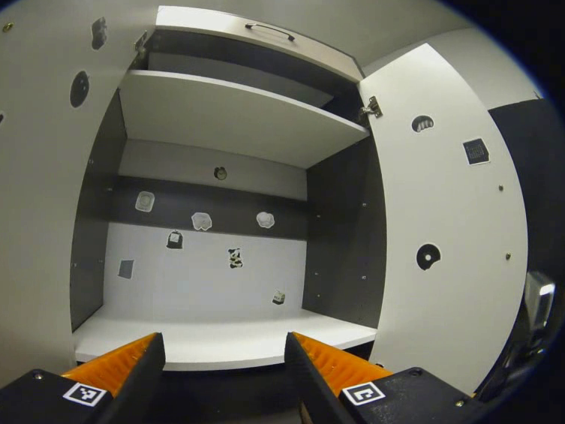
Question: Tell me the distance from the viewpoint to the spot at pixel (253, 261). (in inches)
Answer: About 21.5 inches from the camera.

Question: Does the spot at pixel (277, 332) appear deeper in the image than the spot at pixel (338, 79)? Return a boolean.
Answer: False

Question: Tell me: the spot at pixel (403, 174) or the spot at pixel (296, 218), which is nearer the camera?
Answer: The spot at pixel (403, 174), I think.

Question: Tell me how far into the scene the spot at pixel (259, 138) sits, measured from the camera. (in inches)
Answer: Approximately 20.1 inches.

Question: How far is the spot at pixel (377, 302) from where the picture was taken (inches)?
Answer: It's roughly 15.1 inches from the lens.

Question: Next, the distance between the spot at pixel (403, 174) and the spot at pixel (253, 261). (in inches)
Answer: It comes to 15.2 inches.

